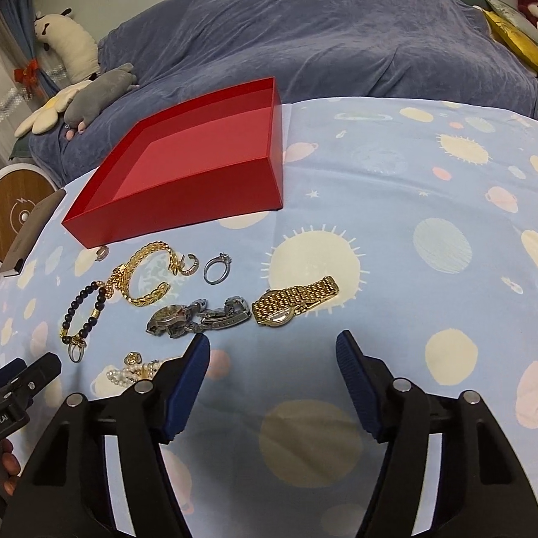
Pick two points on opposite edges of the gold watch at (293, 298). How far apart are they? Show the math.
Actual size ~ 5.3 cm
Edges: (255, 319), (332, 277)
Size in pixels = sqrt((332 - 255)**2 + (319 - 277)**2) = 88 px
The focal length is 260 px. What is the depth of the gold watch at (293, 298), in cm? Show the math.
Depth = focal length * actual size / size in pixels = 260 * 5.3 / 88 = 15.7 cm
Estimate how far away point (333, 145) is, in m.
0.23
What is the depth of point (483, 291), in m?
0.12
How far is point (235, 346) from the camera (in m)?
0.15
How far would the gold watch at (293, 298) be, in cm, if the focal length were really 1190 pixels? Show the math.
Depth = focal length * actual size / size in pixels = 1190 * 5.3 / 88 = 71.7 cm
